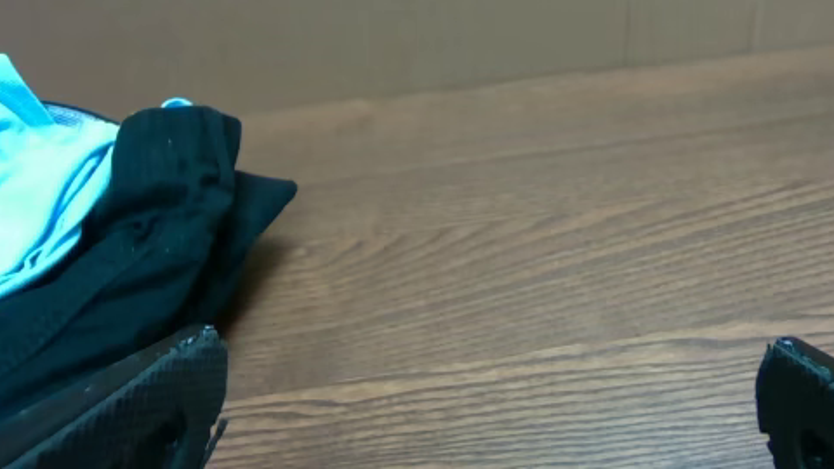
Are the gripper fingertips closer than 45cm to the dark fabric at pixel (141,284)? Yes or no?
Yes.
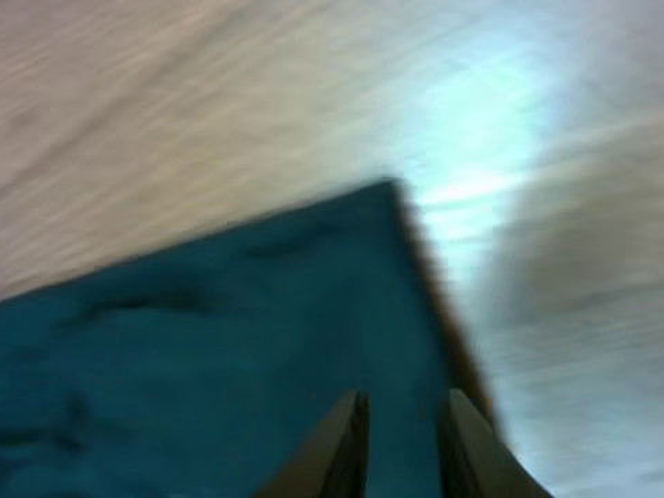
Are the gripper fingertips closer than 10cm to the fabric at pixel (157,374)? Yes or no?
No.
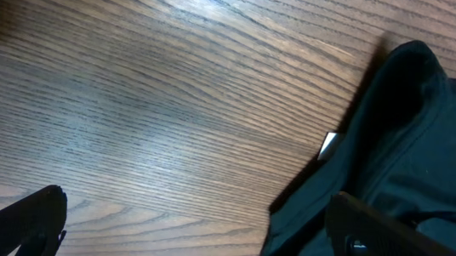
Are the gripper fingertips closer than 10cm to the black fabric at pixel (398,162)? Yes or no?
No.
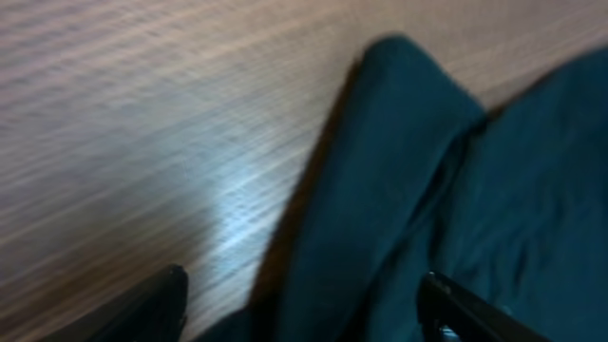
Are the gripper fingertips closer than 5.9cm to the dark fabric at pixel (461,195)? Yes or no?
No.
